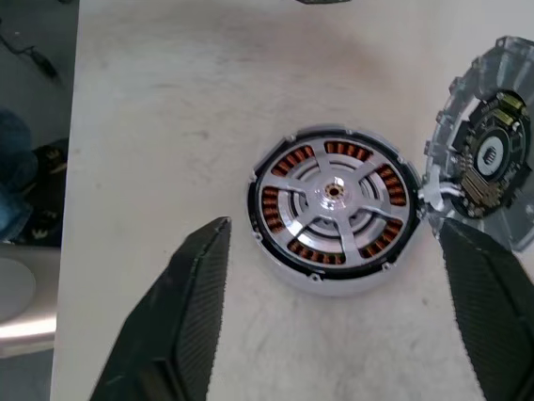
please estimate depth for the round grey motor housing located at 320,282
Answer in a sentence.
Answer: From the lens, the round grey motor housing located at 320,282 is about 17.1 centimetres away.
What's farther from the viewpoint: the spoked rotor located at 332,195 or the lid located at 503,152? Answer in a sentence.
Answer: Between the spoked rotor located at 332,195 and the lid located at 503,152, the greater distance from the camera belongs to the spoked rotor.
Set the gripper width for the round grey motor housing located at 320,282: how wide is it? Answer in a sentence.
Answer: The width of the round grey motor housing located at 320,282 is 8.6 centimetres.
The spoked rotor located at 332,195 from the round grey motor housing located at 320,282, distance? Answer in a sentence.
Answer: The segment joining the spoked rotor located at 332,195 and the round grey motor housing located at 320,282 has a length of 4.3 centimetres.
